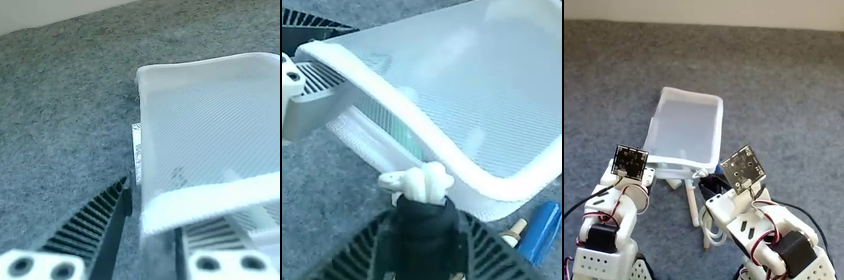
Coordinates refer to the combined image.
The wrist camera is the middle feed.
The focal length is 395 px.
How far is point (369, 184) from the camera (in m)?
0.262
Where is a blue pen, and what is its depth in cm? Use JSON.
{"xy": [538, 229], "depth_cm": 23.8}
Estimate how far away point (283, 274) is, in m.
0.234
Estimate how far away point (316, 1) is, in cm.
34.9
